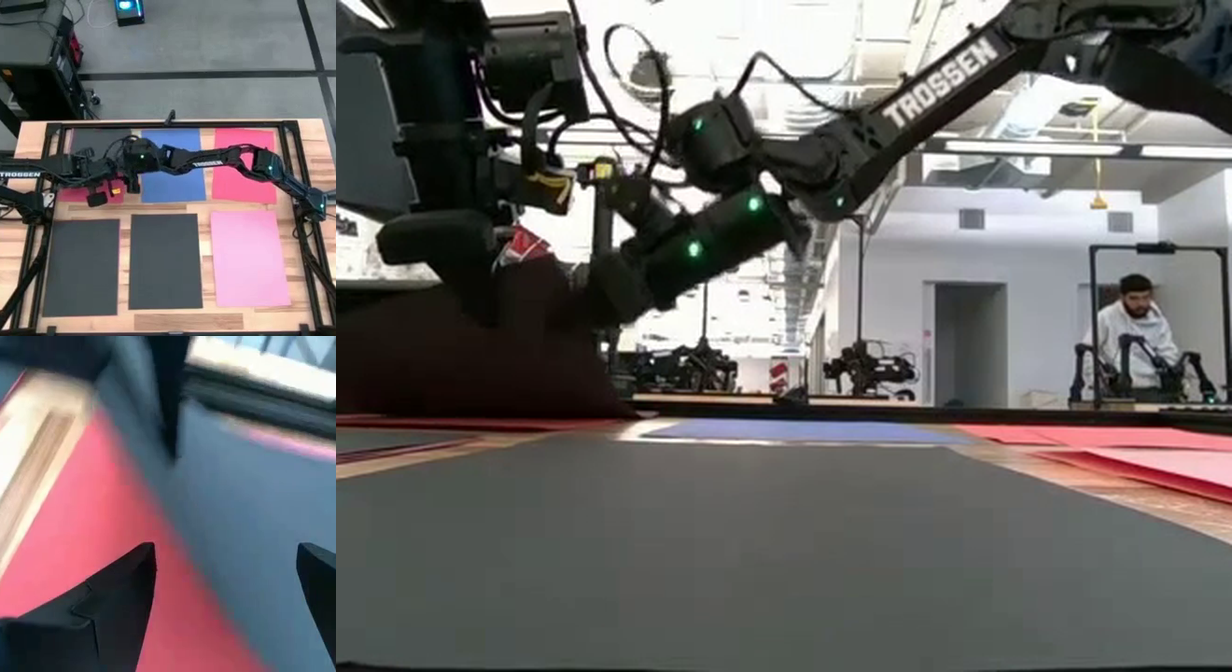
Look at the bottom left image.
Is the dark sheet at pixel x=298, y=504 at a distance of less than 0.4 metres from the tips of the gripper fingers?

yes

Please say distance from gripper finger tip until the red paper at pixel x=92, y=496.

5.3 inches from the fingertips.

